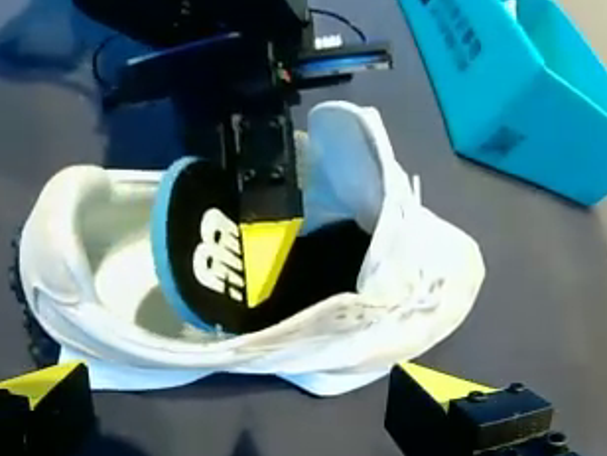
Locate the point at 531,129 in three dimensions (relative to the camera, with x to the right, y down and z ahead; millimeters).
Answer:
(243, -100, 383)

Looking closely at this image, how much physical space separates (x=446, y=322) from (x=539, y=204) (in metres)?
0.30

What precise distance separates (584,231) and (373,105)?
35.9cm

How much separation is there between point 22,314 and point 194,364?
0.12 m

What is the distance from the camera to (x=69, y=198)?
13.4 cm

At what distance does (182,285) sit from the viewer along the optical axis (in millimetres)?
125

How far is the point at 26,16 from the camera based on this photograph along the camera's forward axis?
289 mm

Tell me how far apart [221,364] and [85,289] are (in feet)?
0.20

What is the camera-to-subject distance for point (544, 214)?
45.3 cm

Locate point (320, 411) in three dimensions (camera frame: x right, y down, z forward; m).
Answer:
(0.013, 0.113, 0.241)

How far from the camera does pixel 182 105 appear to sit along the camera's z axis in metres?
0.17

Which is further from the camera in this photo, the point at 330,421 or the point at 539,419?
the point at 330,421

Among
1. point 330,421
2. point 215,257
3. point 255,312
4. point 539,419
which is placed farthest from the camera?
point 330,421

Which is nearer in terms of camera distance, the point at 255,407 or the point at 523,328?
the point at 255,407

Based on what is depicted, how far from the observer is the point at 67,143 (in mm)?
253

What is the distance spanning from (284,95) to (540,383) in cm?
35.0

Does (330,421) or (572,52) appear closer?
(330,421)

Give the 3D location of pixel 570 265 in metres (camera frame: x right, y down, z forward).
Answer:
(0.330, 0.047, 0.433)

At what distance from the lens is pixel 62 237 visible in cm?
12.8

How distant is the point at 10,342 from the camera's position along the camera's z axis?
18.3 centimetres

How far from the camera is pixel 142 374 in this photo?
193mm

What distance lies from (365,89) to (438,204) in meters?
0.14

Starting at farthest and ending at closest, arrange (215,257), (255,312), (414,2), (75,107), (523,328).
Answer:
(414,2) > (523,328) > (75,107) > (255,312) > (215,257)
